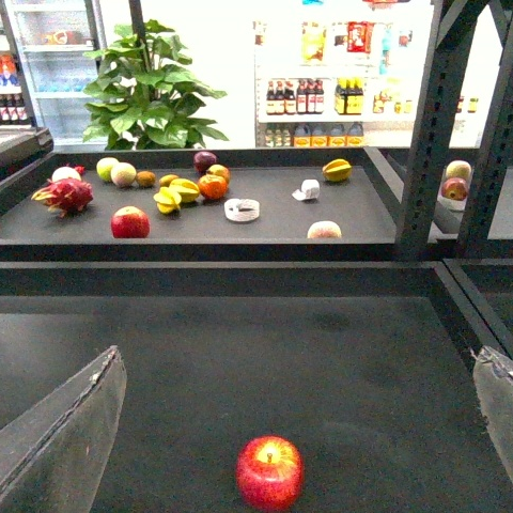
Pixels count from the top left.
Are my finger tips less than 30 centimeters off from the apple near <269, 471>? (yes/no)
Answer:
no
